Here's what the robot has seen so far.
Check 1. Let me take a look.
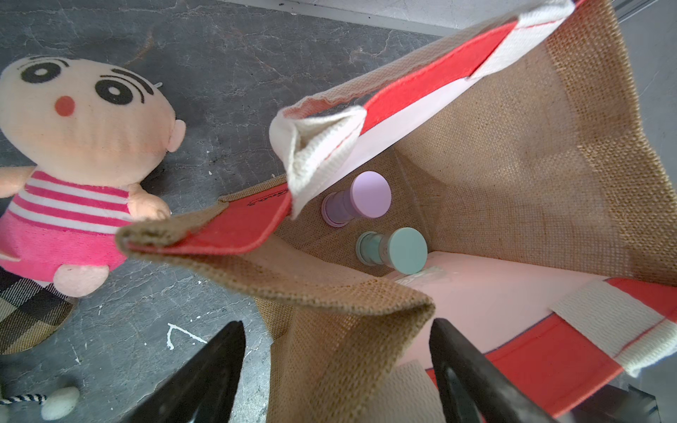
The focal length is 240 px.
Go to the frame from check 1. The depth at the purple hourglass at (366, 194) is 22.1 centimetres.
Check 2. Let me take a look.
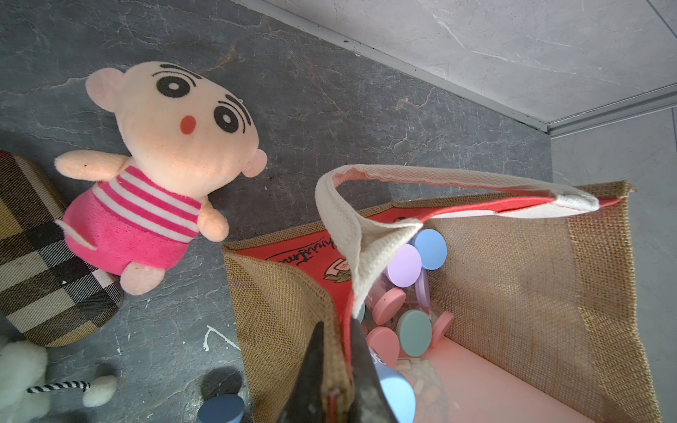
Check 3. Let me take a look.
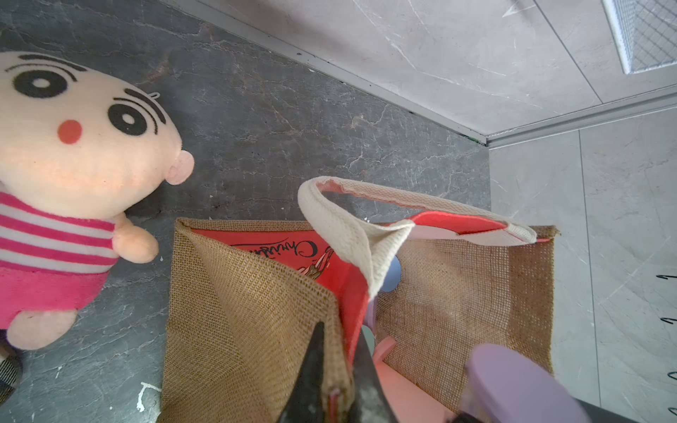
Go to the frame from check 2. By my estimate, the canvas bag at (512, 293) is 23.2 centimetres from the camera.
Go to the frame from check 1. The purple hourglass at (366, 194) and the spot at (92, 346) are 29.9 centimetres apart.
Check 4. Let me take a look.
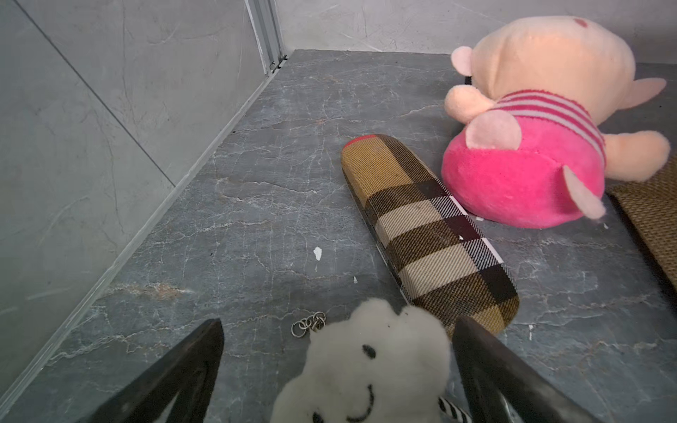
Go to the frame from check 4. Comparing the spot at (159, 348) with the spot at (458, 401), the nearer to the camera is the spot at (458, 401).
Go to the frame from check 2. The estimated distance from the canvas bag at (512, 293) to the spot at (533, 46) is 38.6 centimetres.
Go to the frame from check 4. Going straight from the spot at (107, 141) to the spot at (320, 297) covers 24.0 centimetres.
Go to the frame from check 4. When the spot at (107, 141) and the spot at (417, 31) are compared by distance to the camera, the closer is the spot at (107, 141).
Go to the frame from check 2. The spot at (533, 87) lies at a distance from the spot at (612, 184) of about 46.1 centimetres.
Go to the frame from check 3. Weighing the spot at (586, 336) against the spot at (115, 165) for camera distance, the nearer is the spot at (115, 165).
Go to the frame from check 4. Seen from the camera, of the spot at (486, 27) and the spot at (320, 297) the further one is the spot at (486, 27).
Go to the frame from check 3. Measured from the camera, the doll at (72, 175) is 14.7 centimetres away.
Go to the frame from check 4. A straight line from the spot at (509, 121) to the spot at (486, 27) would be 28.1 centimetres long.
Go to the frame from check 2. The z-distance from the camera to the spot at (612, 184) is 15.0 centimetres.
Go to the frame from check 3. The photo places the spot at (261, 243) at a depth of 28.2 centimetres.
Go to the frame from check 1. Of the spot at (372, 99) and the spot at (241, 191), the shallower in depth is the spot at (372, 99).
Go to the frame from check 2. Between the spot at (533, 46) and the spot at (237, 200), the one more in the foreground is the spot at (237, 200).
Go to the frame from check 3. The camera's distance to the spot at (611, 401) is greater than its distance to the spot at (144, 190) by 36.1 centimetres.
